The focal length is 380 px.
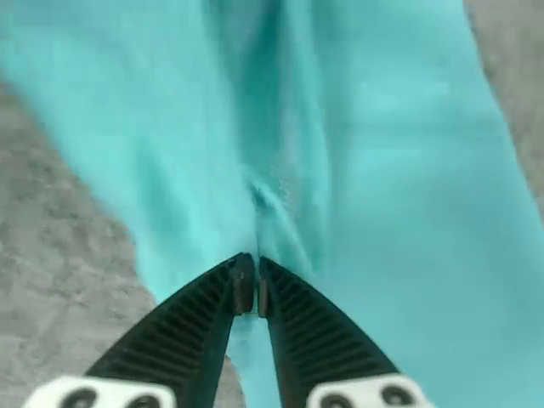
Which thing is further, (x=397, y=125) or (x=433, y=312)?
(x=433, y=312)

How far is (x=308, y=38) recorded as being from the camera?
11.6 cm

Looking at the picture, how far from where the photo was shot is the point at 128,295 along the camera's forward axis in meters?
0.157

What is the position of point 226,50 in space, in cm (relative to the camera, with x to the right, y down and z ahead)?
(-1.7, -4.7, 11.8)

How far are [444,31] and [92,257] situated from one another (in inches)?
5.81

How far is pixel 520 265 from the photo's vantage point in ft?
0.488

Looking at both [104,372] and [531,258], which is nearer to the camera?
[104,372]

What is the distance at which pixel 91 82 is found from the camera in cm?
12.0

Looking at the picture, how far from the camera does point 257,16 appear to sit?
0.114m

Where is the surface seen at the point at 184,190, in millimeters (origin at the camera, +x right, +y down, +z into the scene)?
(-34, -5, 134)

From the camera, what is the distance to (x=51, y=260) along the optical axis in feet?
0.491

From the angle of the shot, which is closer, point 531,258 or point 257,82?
point 257,82

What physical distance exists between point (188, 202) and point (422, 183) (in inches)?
3.27

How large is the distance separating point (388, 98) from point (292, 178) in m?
0.041

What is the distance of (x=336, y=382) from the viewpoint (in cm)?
8.0

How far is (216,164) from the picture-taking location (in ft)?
0.432

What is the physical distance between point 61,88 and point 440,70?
11.9 cm

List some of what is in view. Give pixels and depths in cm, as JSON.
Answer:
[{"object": "grey carpet-like worktop", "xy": [51, 254], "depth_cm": 14.9}, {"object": "teal cotton shirt", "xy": [382, 128], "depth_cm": 12.9}]
